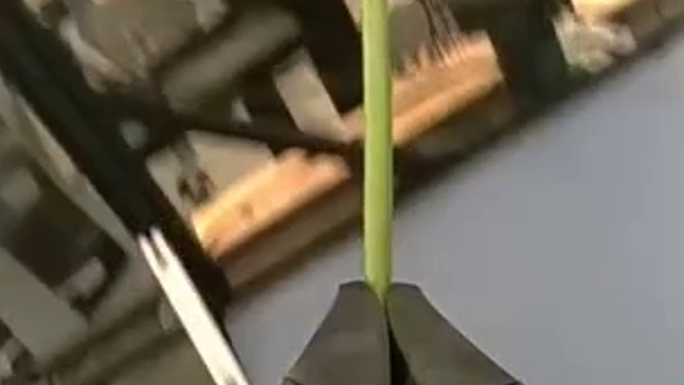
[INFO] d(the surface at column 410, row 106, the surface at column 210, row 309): 0.294 m.
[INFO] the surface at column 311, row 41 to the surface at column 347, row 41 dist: 0.051 m.
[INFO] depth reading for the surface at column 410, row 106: 0.760 m.
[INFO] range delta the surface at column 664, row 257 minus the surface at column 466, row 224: -0.109 m.
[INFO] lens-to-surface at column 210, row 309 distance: 0.636 m.
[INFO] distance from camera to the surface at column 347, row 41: 0.991 m.
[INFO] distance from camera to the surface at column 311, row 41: 0.973 m.
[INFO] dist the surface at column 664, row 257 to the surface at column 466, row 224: 0.160 m.
